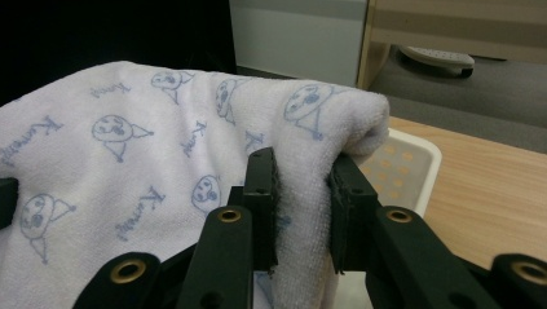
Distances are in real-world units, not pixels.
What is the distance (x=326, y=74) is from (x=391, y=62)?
57.0 centimetres

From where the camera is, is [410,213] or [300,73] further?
[300,73]

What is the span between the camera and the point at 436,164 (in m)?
0.20

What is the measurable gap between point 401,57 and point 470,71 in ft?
1.28

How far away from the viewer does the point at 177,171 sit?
12.2 centimetres

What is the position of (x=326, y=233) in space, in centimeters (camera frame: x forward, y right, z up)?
(8.6, 1.6, -2.4)

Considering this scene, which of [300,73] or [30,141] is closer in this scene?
[30,141]

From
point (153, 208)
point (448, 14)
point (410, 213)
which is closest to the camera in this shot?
point (410, 213)

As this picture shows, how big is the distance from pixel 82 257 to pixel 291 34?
1.40 meters

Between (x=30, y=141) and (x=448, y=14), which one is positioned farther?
(x=448, y=14)

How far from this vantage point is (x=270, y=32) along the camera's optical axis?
4.548 ft

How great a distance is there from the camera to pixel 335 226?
8.2 cm

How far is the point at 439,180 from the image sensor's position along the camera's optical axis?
0.971ft

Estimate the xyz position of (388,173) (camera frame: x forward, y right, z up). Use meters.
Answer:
(0.248, 0.102, -0.017)

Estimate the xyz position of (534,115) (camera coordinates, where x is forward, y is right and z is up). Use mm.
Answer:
(1265, 1179, 175)

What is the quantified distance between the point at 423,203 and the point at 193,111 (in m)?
0.15

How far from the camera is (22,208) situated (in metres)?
0.11

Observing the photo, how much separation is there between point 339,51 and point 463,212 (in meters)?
1.15

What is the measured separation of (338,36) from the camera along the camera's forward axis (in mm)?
1244

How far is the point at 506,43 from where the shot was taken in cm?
101.4

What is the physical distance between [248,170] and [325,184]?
0.079ft

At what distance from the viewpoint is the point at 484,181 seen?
292 millimetres

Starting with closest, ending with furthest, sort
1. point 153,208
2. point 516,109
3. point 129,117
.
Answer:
point 153,208
point 129,117
point 516,109
